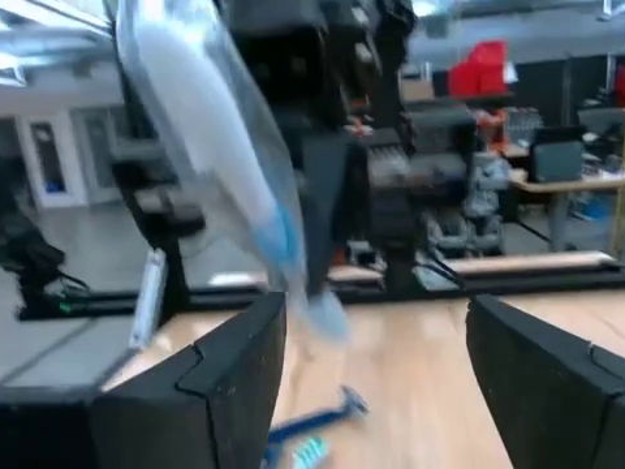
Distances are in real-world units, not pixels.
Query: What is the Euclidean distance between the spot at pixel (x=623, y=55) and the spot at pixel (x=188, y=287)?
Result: Approximately 5242 mm.
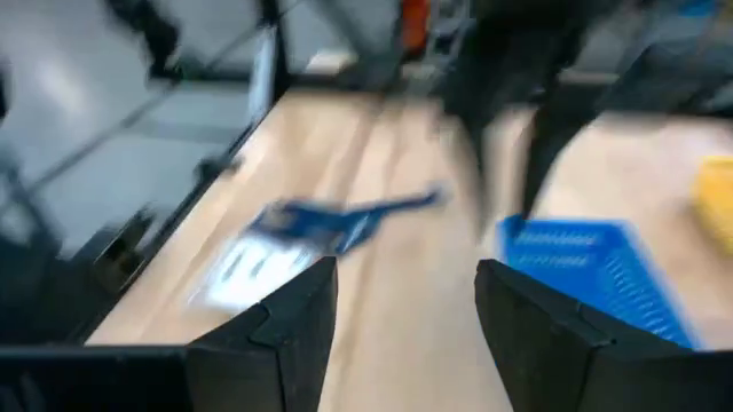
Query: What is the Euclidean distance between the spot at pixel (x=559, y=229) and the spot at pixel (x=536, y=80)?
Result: Approximately 198 mm.
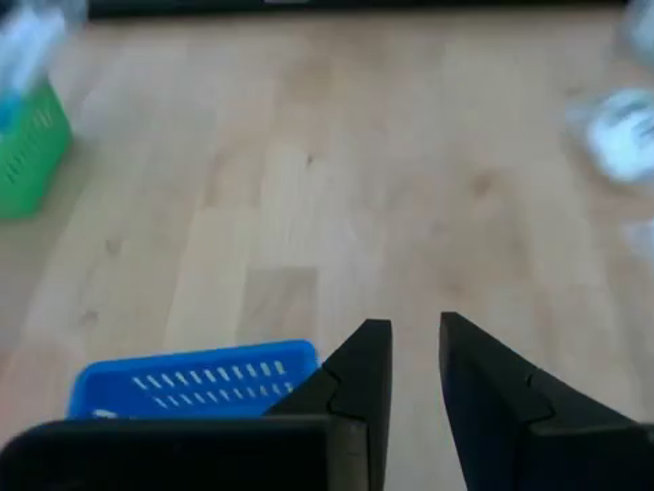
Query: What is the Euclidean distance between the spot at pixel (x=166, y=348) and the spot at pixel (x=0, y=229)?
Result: Approximately 170 mm.
